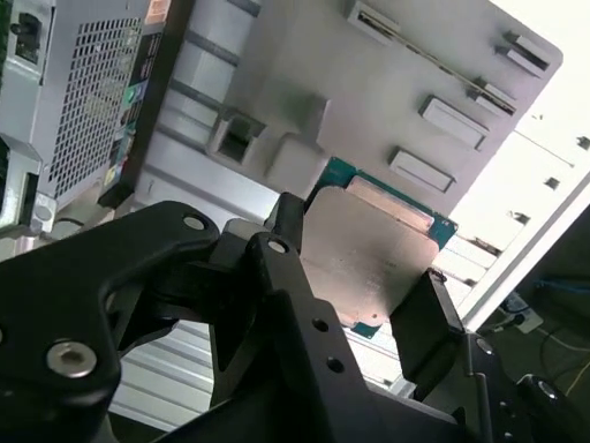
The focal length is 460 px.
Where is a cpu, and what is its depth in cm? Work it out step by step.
Pixel: (369, 260)
Opposite edges: (307, 208), (410, 288)
Size in pixels = √((410 − 307)² + (288 − 208)²) = 130 px
Actual size ≈ 4.2 cm
Distance from the camera = focal length × actual size ÷ size in pixels = 460 × 4.2 ÷ 130 = 14.9 cm
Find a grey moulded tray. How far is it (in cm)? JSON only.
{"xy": [340, 82], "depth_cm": 35.8}
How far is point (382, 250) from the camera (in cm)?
14.1
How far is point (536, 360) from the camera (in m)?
1.576
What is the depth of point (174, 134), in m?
0.390
